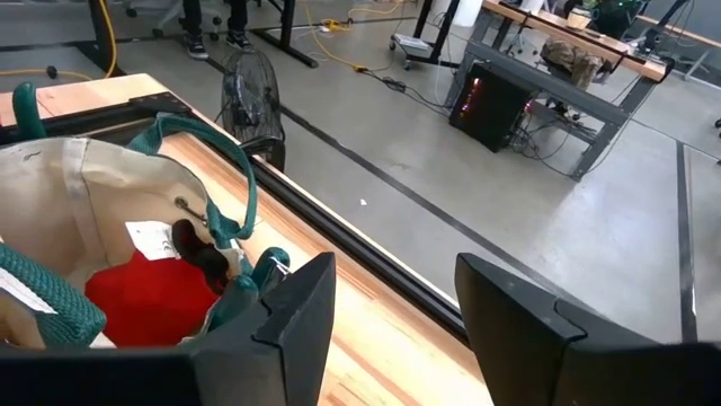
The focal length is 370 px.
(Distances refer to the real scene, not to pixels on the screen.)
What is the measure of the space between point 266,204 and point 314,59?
292.0 cm

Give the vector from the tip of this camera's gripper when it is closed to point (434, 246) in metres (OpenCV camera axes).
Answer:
(0.323, 0.199, 1.717)

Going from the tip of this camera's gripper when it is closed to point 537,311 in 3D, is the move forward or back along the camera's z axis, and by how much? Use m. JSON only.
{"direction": "back", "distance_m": 0.041}

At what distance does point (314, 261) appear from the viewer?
0.099 meters

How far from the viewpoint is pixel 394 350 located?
36.3 cm

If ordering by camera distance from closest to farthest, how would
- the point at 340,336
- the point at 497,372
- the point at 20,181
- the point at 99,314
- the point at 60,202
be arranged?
the point at 497,372, the point at 99,314, the point at 20,181, the point at 60,202, the point at 340,336

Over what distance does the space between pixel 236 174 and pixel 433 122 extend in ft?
8.184

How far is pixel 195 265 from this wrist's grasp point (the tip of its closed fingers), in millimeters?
193

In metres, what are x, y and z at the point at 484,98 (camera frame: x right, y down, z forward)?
(0.841, -0.745, 2.610)

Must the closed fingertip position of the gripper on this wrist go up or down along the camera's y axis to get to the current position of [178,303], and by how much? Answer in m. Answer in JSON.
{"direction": "down", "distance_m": 0.051}

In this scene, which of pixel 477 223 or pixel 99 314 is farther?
pixel 477 223

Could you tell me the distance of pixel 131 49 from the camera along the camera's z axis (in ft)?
7.876

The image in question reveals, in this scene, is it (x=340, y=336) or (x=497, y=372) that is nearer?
(x=497, y=372)

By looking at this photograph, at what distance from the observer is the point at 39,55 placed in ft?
6.620

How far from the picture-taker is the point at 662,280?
2.108 m

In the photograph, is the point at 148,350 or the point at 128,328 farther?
the point at 128,328

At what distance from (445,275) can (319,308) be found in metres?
1.697

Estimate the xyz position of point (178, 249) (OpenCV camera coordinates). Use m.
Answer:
(-0.125, 0.031, 0.240)

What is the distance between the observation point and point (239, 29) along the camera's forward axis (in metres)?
2.829

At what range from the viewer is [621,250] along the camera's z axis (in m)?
2.218

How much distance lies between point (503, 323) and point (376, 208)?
1.849 meters

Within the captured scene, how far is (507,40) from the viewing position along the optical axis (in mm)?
3037

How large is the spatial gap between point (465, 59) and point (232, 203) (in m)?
2.762

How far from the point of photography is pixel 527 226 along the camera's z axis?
216.4 centimetres

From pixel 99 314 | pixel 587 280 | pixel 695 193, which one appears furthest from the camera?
pixel 695 193

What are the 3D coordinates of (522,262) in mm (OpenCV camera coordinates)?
(812, 311, 1915)

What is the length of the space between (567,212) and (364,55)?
7.368ft
